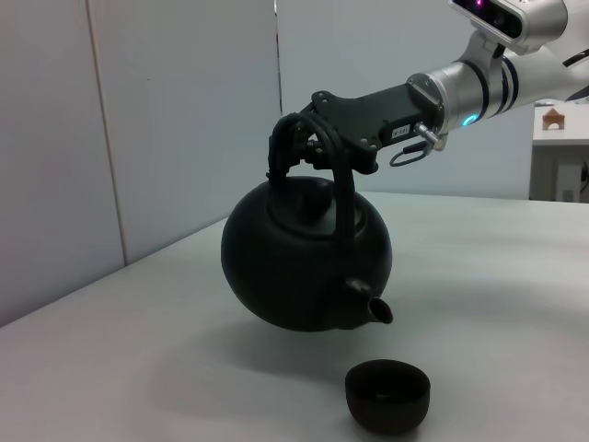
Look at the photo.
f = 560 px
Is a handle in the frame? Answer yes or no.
Yes.
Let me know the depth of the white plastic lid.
No white plastic lid visible.
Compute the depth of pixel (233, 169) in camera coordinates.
0.843 m.
